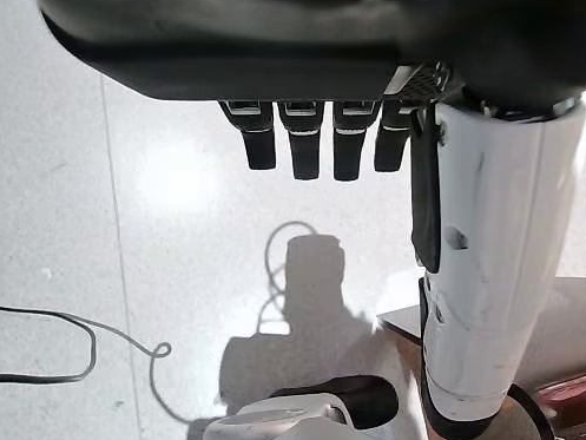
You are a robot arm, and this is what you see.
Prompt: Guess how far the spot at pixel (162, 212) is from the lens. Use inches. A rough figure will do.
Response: 25 inches

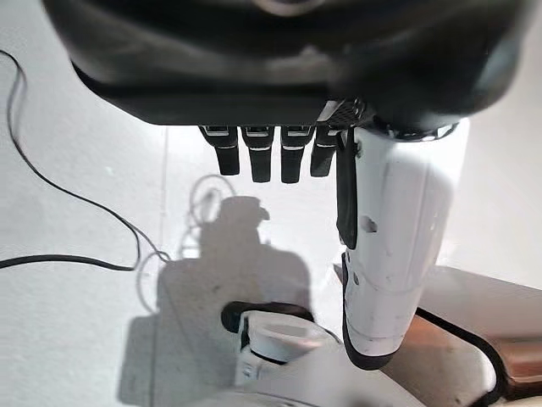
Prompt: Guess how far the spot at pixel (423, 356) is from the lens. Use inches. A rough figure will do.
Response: 23 inches

